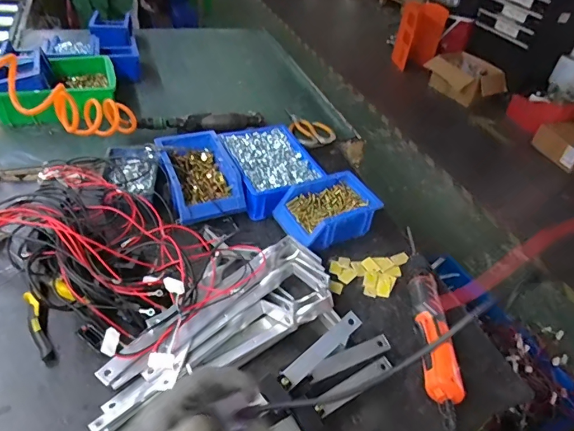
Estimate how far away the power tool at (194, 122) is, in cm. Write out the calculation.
Edges: (137, 122), (265, 122)
Physical size parallel to the image plane ≈ 27.6 cm
Size in pixels = 265 - 137 = 128 px
Focal length ≈ 430 px
Depth = focal length · physical size / size in pixels = 430 · 27.6 / 128 = 92.7 cm
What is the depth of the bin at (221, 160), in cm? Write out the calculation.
Edges: (189, 134), (215, 218)
Physical size parallel to the image plane ≈ 15.8 cm
Size in pixels = √((215 - 189)² + (218 - 134)²) = 88 px
Depth = focal length · physical size / size in pixels = 430 · 15.8 / 88 = 77.2 cm
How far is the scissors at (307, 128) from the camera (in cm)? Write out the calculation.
Edges: (285, 109), (336, 138)
Physical size parallel to the image plane ≈ 13.7 cm
Size in pixels = √((336 - 285)² + (138 - 109)²) = 59 px
Depth = focal length · physical size / size in pixels = 430 · 13.7 / 59 = 99.8 cm
